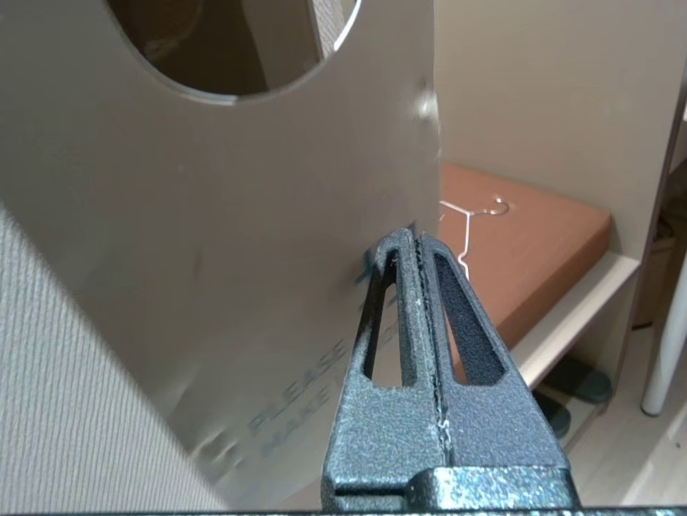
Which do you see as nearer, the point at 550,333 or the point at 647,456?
the point at 550,333

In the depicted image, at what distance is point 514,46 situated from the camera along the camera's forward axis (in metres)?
0.76

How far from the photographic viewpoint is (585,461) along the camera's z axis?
36.66 inches

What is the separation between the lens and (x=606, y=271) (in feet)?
2.57

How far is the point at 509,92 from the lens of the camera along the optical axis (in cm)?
81.1

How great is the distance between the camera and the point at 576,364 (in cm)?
100.7

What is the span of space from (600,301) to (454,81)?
485mm

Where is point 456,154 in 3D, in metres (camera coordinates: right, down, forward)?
(0.242, -0.219, 0.981)

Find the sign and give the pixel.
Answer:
(200, 214)

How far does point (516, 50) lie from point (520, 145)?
0.546 ft

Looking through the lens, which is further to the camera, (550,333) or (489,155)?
(489,155)

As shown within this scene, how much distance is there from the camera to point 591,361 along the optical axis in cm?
99.3

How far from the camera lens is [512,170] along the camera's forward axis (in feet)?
2.94

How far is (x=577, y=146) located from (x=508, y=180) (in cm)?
16.8

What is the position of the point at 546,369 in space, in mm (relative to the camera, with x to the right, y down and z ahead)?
(298, 164, 662)

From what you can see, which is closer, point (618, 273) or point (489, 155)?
point (618, 273)

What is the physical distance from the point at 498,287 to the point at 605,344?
0.43 m

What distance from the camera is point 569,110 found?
742 millimetres
